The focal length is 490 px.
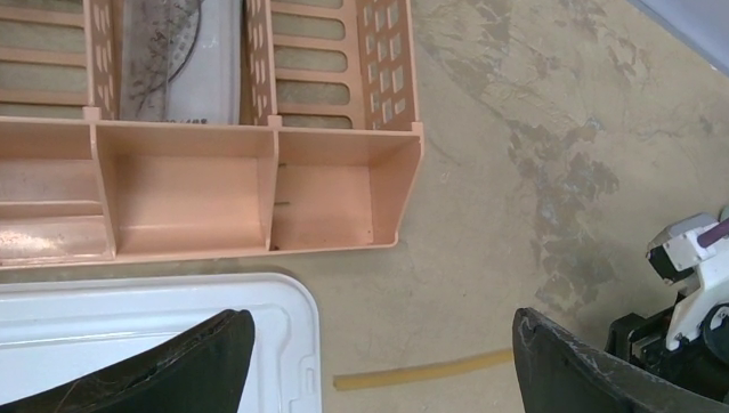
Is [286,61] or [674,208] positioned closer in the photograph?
[286,61]

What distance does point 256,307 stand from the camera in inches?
12.37

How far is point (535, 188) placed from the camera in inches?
16.18

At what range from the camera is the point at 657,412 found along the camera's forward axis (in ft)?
0.221

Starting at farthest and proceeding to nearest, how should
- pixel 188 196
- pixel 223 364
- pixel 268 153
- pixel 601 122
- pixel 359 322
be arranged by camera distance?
pixel 601 122 → pixel 359 322 → pixel 188 196 → pixel 268 153 → pixel 223 364

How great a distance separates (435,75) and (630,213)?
230mm

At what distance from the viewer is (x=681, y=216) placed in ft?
1.535

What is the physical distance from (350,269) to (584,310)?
0.219 meters

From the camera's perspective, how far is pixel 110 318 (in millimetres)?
287

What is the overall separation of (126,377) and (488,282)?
32.9 centimetres

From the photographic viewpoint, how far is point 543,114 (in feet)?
1.388

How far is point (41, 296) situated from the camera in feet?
0.914

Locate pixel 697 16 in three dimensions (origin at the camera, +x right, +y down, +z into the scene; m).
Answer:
(0.347, -0.198, 0.490)

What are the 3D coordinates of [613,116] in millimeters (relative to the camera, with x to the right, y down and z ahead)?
(236, -85, 451)

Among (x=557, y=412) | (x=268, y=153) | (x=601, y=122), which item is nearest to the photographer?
(x=557, y=412)

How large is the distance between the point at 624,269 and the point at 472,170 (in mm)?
182

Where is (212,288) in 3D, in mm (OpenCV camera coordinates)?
(-92, 50, 307)

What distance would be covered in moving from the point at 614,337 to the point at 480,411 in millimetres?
121

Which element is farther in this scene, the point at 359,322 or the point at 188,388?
the point at 359,322

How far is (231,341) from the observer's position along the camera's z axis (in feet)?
0.426

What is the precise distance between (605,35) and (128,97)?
0.412 m

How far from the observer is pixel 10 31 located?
0.988ft

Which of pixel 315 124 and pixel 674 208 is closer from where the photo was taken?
pixel 315 124
